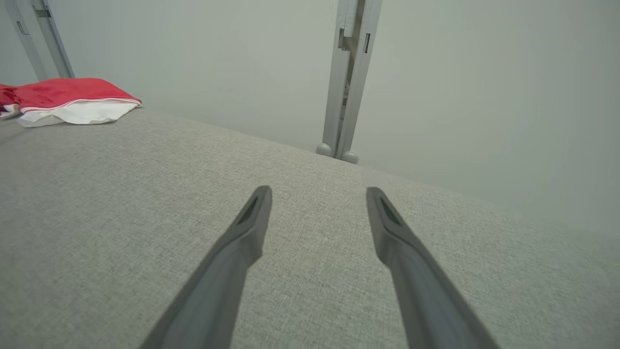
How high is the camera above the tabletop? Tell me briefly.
The camera is at 144 millimeters.
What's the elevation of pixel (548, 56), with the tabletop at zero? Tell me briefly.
Its height is 152 millimeters.
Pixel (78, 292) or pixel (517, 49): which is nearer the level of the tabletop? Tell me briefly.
It's pixel (78, 292).
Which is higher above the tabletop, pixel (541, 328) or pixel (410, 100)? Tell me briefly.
It's pixel (410, 100).
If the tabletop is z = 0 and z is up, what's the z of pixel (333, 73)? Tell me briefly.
Its height is 55 millimeters.
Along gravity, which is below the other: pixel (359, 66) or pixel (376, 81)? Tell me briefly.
Pixel (376, 81) is lower.
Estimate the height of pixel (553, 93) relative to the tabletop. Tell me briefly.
It's 96 millimeters up.
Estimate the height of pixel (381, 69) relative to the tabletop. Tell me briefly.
Its height is 81 millimeters.
